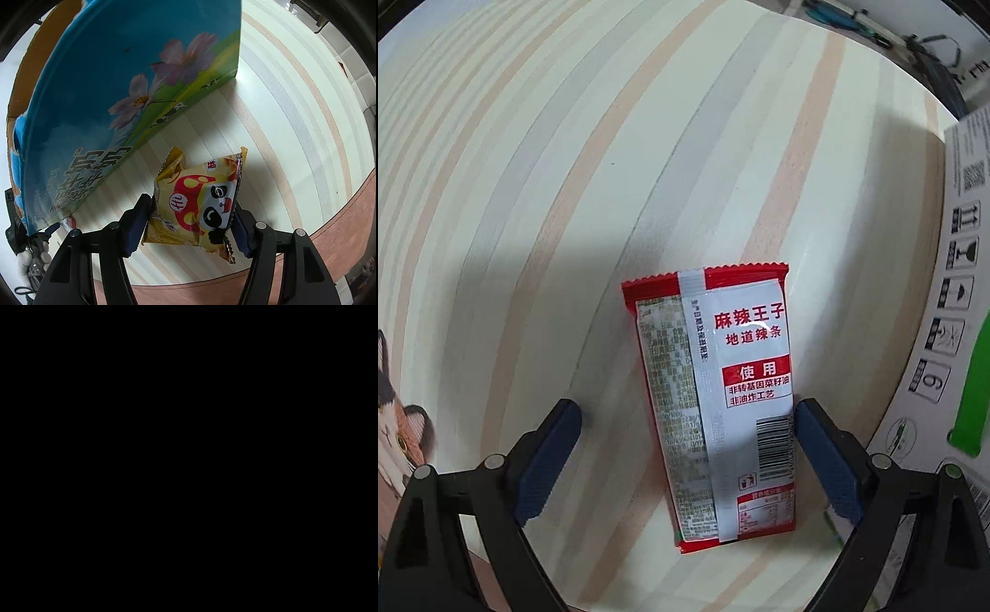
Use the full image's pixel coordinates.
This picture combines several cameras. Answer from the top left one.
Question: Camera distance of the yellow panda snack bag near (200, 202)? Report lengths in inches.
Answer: 3.3 in.

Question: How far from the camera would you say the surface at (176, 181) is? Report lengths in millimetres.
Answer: 92 mm.

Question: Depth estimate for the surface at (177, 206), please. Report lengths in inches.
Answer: 3.5 in.

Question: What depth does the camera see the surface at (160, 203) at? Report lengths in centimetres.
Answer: 9.2 cm.

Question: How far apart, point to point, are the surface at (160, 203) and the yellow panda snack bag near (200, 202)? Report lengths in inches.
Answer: 1.1 in.

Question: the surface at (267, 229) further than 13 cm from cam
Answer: No.

